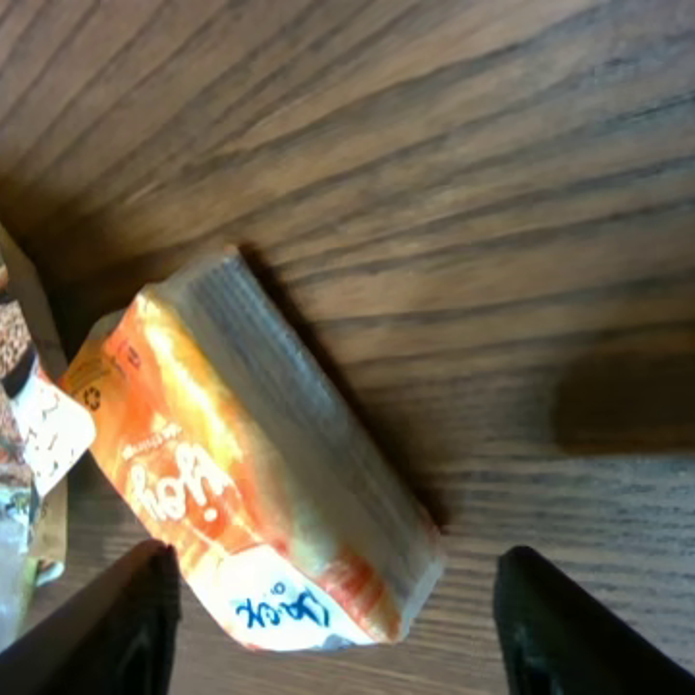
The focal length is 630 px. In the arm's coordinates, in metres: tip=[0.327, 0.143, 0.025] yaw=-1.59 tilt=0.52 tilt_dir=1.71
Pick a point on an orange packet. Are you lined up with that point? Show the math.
Orange packet: pixel (238, 456)
Going straight down, the gripper lands at: (430, 450)
Gap right in the picture ≈ -0.023 m
Gap up in the picture ≈ 0.009 m
Picture right, in the arm's axes = (cos(yaw), sin(yaw)) = (cos(-1.59), sin(-1.59)) = (-0.019, -1.000)
Picture up, in the arm's axes = (-sin(yaw), cos(yaw)) = (1.000, -0.019)
Move = gap right · picture right + gap up · picture up = -0.023 · (-0.019, -1.000) + 0.009 · (1.000, -0.019) = (0.009, 0.023) m
Target = tip + move = (0.327, 0.143) + (0.009, 0.023) = (0.336, 0.166) m
Length of the move = √(0.009² + 0.023²) = 0.025 m
Lined up (within 0.02 m)? 0.025 ≥ 0.02, so no
